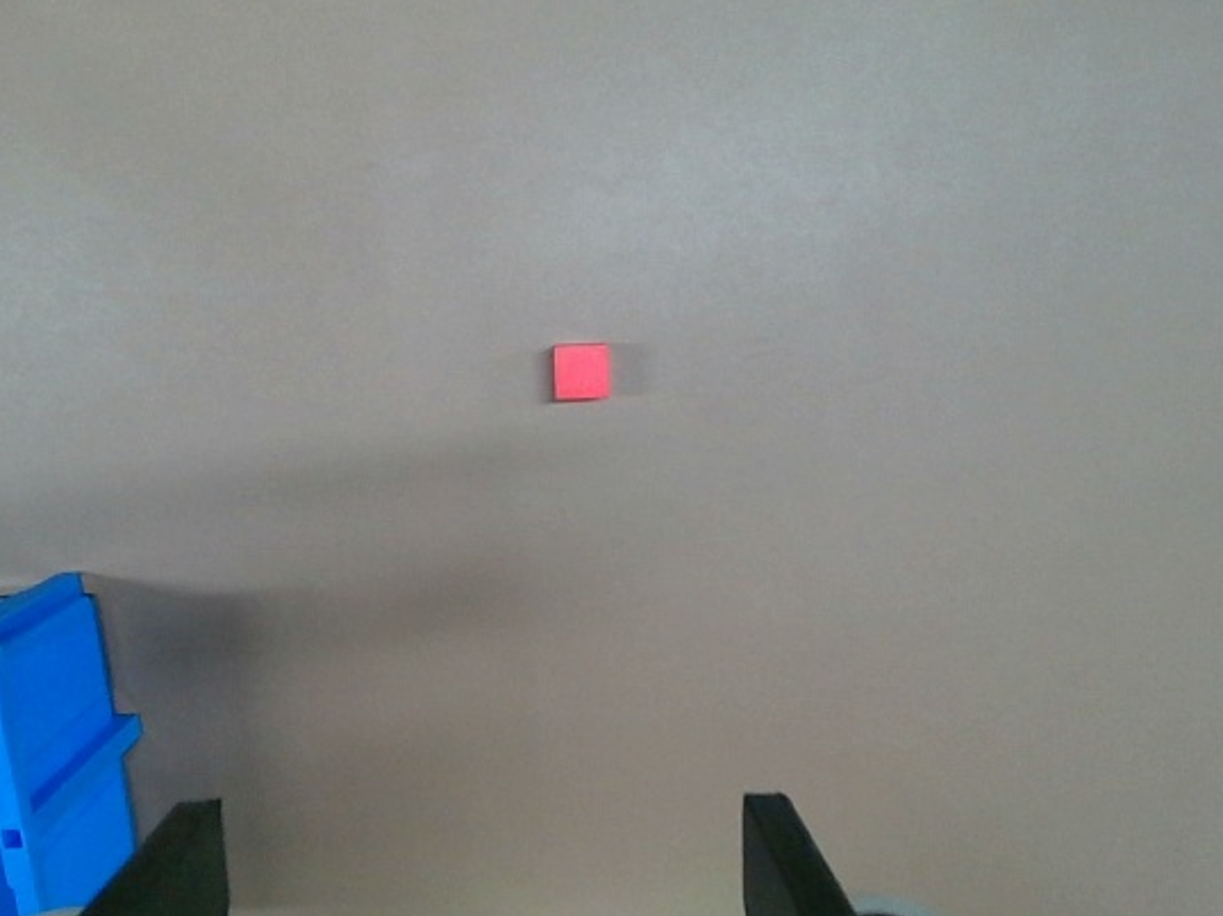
Would you say the bright red matte cube is wider than 2 cm?
yes
From this vantage point, how far off is the blue bin? Answer in cm. Leave out the unit.
52.6
What's the spatial distance between the blue bin at (5, 835) and the bright red matte cube at (580, 364)? Answer in cm. Leave out the unit.
45.7
